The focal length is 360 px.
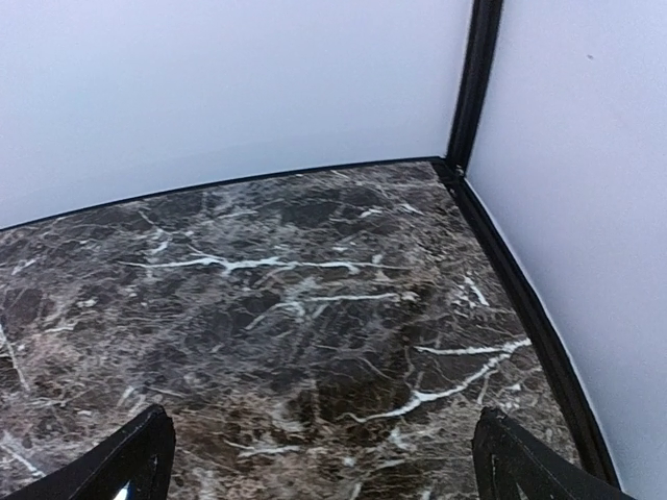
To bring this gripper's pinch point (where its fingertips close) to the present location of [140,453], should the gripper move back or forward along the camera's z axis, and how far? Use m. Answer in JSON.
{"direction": "back", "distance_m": 0.021}

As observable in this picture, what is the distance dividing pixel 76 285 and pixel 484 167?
57.0cm

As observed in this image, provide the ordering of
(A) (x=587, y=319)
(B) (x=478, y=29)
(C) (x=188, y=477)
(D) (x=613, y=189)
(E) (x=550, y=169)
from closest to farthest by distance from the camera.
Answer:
(C) (x=188, y=477) < (D) (x=613, y=189) < (A) (x=587, y=319) < (E) (x=550, y=169) < (B) (x=478, y=29)

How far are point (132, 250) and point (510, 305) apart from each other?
0.431 m

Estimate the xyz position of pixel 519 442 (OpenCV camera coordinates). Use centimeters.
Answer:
(4.7, 4.6, 6.9)

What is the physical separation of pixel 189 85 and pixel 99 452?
42.5 cm

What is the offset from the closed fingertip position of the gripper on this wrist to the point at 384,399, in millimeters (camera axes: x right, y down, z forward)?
(49, 70, 181)

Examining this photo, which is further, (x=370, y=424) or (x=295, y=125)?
(x=295, y=125)

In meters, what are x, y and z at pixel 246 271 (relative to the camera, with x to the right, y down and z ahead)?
(-0.081, 0.021, 0.368)

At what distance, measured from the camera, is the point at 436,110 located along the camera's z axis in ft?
1.556

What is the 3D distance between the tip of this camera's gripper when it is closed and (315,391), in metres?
0.200

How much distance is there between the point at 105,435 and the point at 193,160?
0.365m

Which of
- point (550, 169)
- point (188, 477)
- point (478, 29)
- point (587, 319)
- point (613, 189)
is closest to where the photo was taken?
point (188, 477)

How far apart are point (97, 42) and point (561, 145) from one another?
539 mm

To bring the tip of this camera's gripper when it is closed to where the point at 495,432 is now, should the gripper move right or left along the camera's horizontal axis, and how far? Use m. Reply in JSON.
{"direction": "right", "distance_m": 0.046}

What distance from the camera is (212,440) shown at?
25.3 cm

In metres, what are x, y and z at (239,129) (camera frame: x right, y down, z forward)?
(-0.112, -0.162, 0.449)

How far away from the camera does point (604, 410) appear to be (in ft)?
0.872

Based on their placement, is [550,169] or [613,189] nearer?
[613,189]

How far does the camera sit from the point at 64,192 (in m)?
0.451

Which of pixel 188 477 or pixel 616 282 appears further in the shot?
pixel 616 282

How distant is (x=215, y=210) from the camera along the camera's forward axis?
1.420ft

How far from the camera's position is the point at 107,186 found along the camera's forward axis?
0.465 m

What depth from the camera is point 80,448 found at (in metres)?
0.236

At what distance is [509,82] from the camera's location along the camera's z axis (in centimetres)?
37.7

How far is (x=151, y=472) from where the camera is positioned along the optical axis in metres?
0.079

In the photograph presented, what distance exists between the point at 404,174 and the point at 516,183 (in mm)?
151
